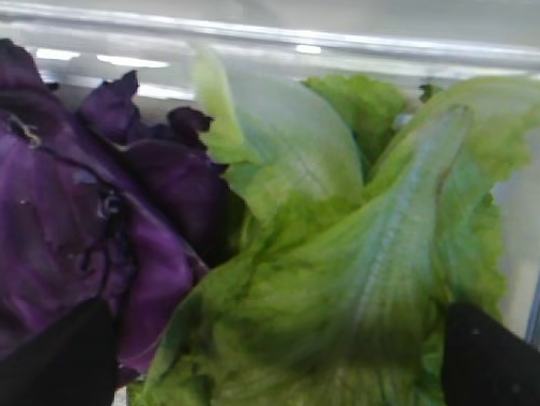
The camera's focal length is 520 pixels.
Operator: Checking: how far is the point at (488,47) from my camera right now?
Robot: 14.5 cm
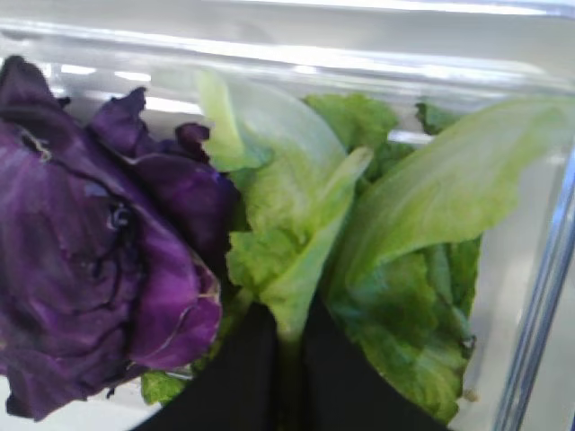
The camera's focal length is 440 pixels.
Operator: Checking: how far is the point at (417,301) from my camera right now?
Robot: 11.2 cm
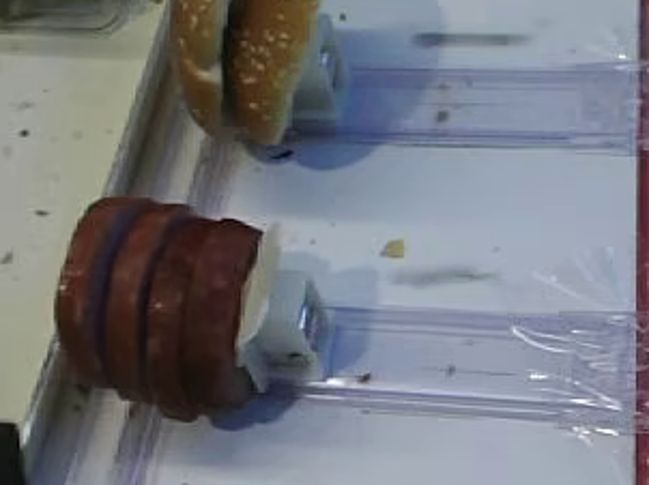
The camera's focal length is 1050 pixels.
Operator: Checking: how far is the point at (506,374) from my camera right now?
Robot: 34.4 cm
